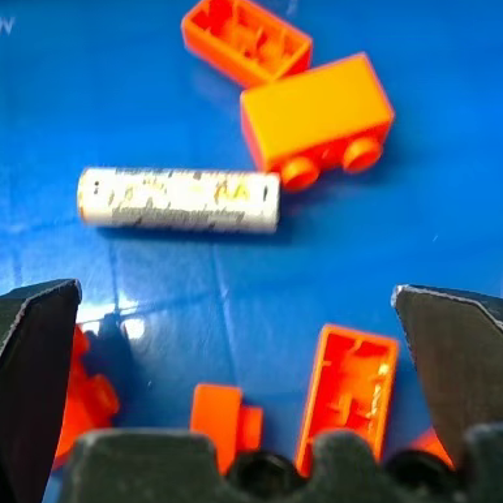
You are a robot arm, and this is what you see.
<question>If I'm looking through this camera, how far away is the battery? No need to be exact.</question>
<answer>6 inches</answer>
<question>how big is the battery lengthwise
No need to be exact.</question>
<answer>2 inches</answer>
